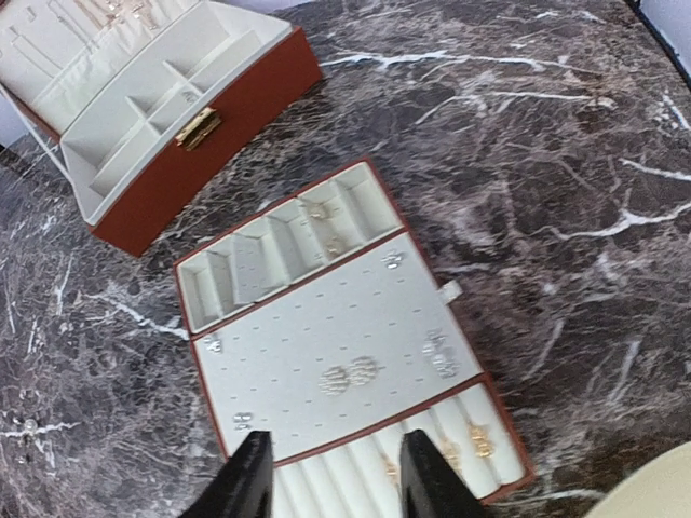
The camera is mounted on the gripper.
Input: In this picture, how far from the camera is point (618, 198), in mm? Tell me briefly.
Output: Depth: 196 mm.
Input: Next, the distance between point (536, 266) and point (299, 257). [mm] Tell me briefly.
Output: About 144 mm.
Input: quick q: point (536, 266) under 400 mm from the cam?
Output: Yes
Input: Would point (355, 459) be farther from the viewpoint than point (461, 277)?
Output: No
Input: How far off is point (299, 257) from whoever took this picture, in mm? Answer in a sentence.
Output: Its depth is about 223 mm.
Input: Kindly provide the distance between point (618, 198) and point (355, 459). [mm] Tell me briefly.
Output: approx 230 mm
